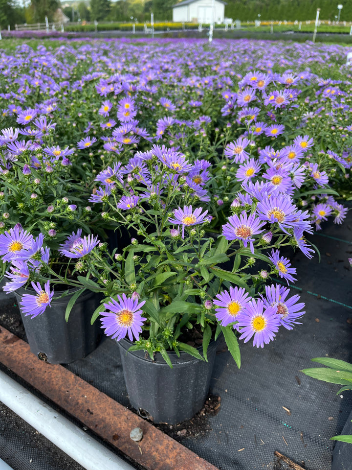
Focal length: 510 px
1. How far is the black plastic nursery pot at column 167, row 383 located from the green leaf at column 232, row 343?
I get 155 millimeters.
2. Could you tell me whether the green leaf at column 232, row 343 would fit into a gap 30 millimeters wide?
Yep.
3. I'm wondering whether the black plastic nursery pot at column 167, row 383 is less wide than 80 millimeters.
Nope.
